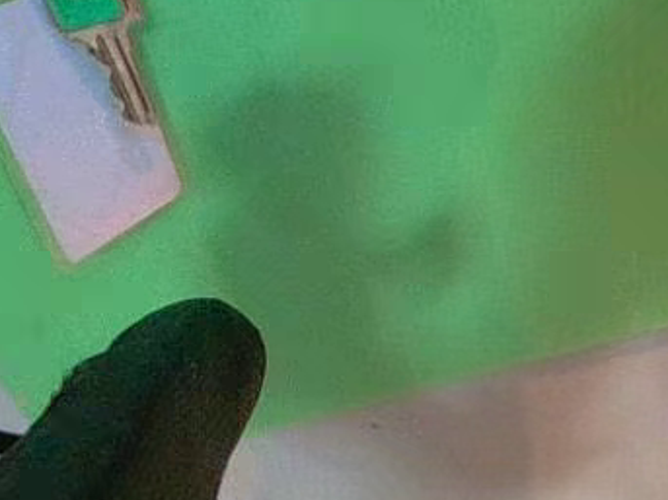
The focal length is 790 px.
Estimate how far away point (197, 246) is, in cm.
31.0
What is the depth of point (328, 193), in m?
0.31
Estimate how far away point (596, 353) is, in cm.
40.4
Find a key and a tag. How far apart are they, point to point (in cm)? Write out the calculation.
Key: at (94, 4), depth ~ 22.7 cm
Tag: at (102, 174), depth ~ 24.9 cm
Gap in the image plane ~ 4.7 cm
Depth gap = 24.9 - 22.7 = 2.2 cm
Distance = sqrt(gap in the image plane**2 + depth gap**2) = sqrt(4.7**2 + 2.2**2) = 5.2 cm
